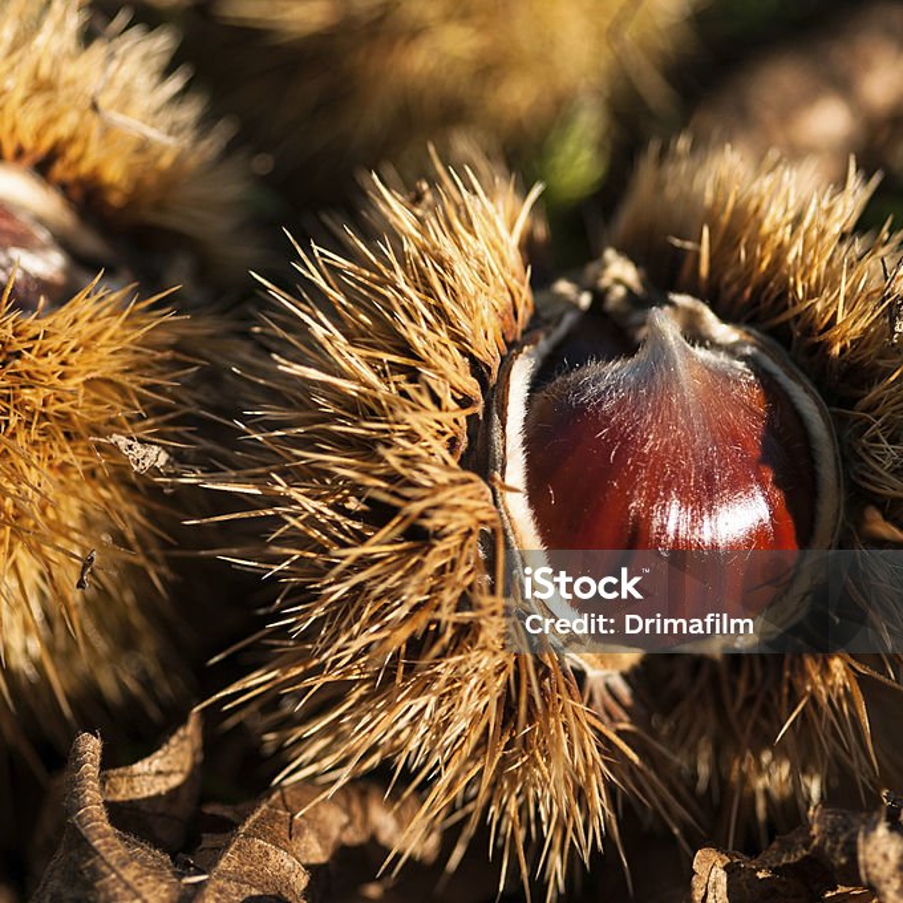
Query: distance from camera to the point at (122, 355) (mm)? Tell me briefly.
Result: Roughly 133 millimeters from the viewpoint.
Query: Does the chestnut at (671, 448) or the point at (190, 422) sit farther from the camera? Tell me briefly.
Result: The point at (190, 422) lies farther out.
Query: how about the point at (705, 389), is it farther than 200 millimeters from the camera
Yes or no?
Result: No
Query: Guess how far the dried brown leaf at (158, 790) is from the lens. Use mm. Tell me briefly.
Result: Roughly 136 millimeters.
